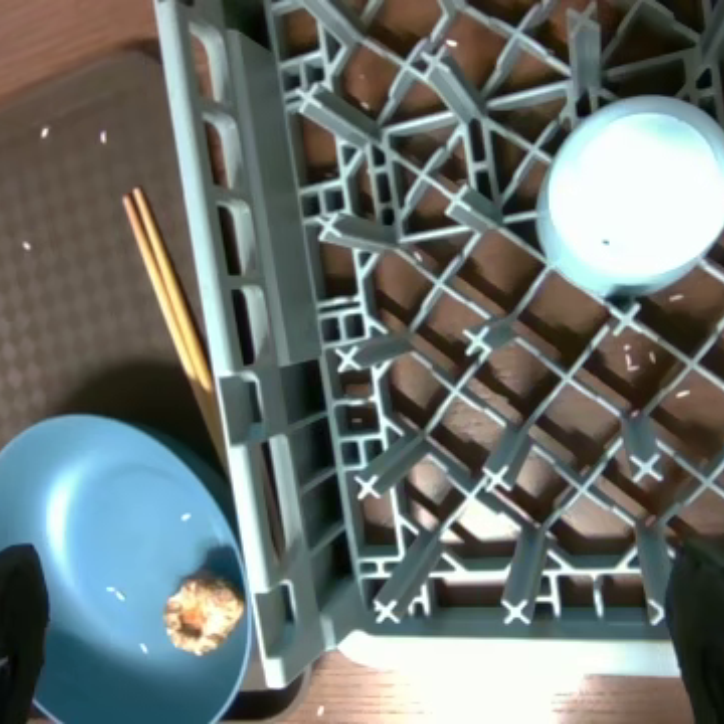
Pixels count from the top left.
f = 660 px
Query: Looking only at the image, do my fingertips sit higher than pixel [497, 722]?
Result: Yes.
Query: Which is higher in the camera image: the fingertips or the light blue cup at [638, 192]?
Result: In the camera image, the light blue cup at [638, 192] appears higher than the fingertips.
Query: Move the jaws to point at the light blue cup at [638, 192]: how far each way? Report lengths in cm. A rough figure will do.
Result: Slide 9 cm to the right and 3 cm up.
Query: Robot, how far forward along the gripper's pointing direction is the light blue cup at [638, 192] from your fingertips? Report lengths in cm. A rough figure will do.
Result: Roughly 14 cm ahead of the tips.
